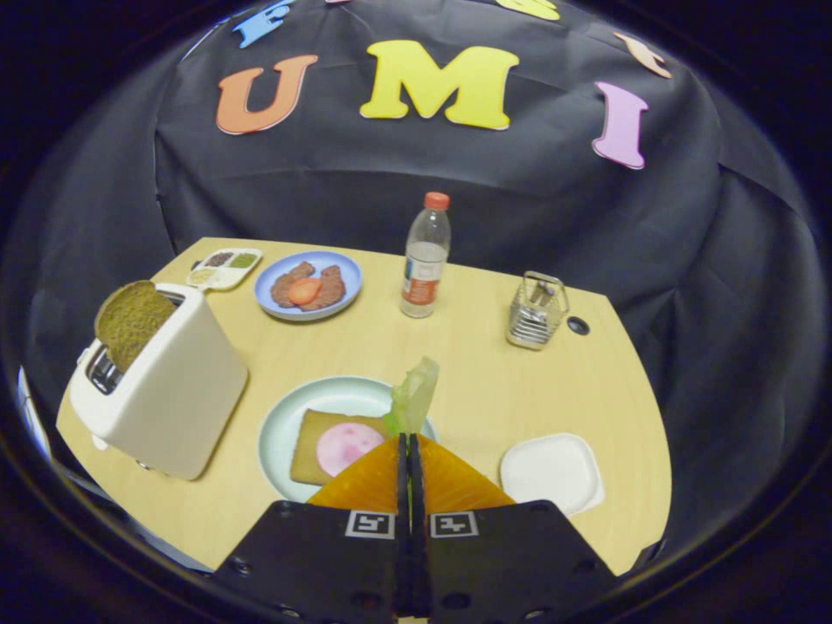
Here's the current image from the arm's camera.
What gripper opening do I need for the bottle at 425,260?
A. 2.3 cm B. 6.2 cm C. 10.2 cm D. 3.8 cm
B.
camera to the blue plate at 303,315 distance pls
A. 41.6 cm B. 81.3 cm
A.
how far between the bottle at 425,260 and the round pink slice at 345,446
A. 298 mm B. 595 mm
A.
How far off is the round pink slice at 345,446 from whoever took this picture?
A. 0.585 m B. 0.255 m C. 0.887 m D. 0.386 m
B.
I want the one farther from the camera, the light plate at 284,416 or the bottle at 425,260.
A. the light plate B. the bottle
B.
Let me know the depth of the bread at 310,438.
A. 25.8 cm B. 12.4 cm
A.
